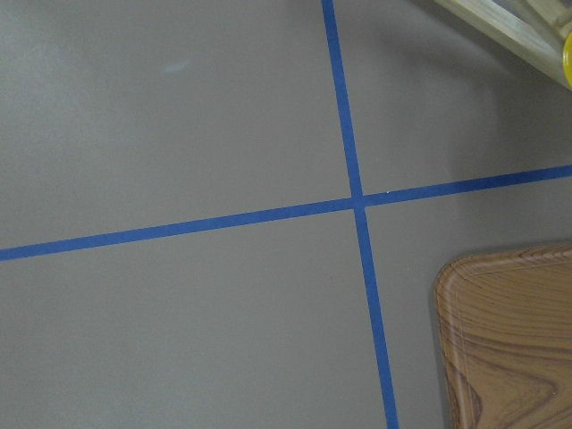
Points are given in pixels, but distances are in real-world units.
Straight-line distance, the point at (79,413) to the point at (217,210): 214 millimeters.
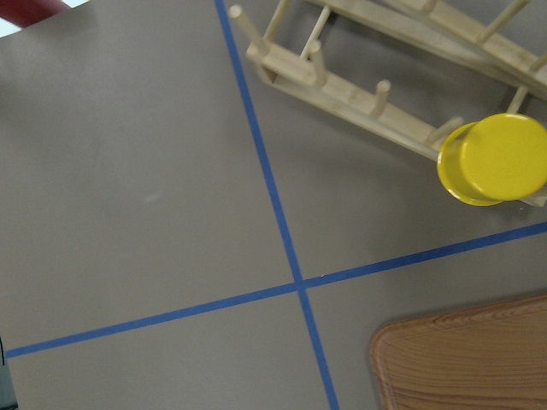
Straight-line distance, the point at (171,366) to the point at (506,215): 408 millimeters.
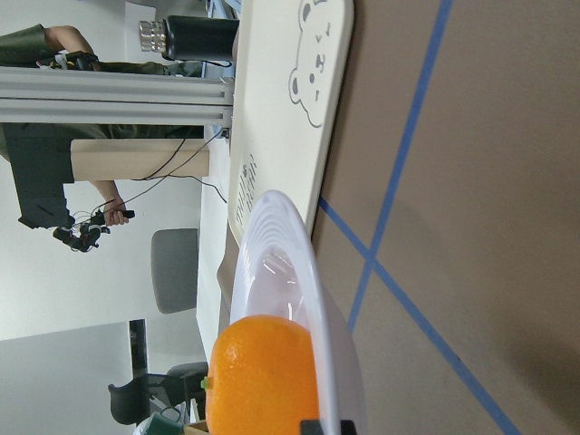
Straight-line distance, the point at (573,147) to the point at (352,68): 196 millimeters.
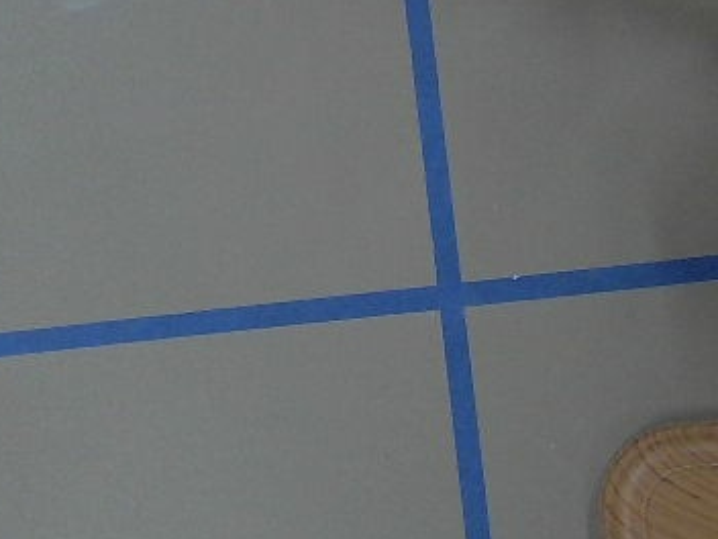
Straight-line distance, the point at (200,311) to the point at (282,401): 50 millimeters.
